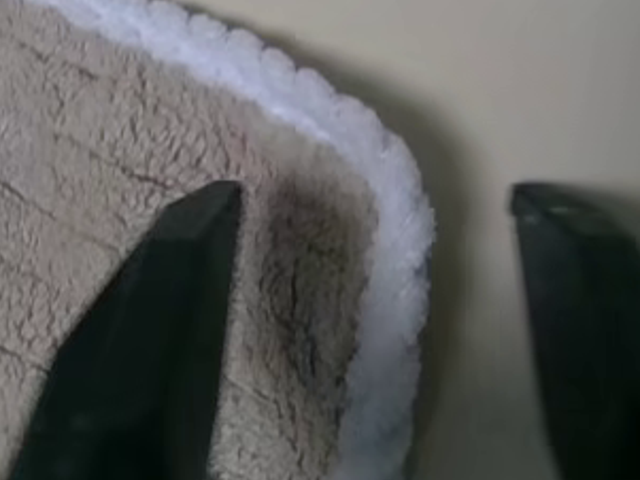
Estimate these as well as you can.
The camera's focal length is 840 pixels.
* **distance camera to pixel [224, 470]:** 13.3 centimeters
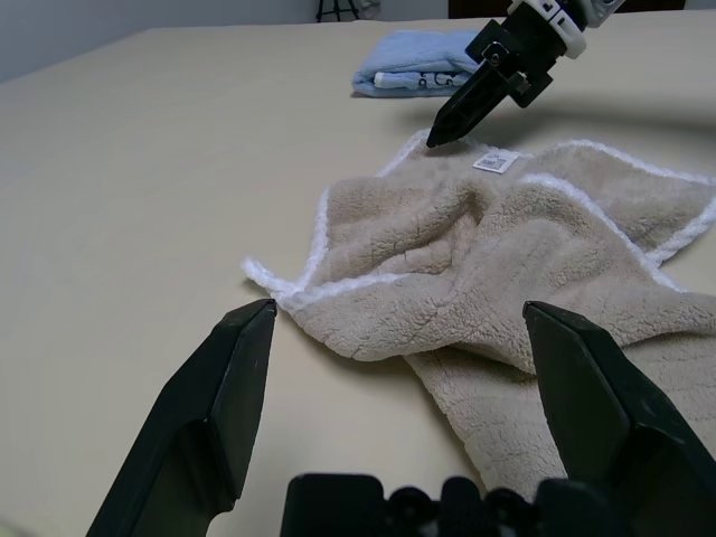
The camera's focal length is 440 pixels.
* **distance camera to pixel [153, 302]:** 28.4 centimeters
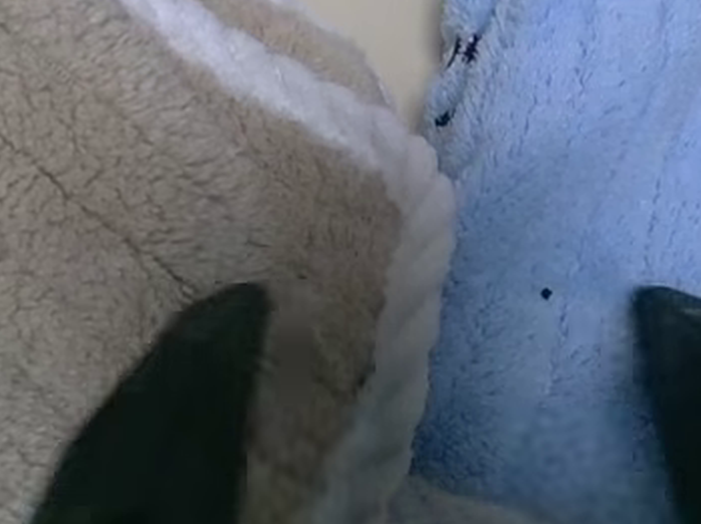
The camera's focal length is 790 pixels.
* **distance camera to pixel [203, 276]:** 11.3 centimeters
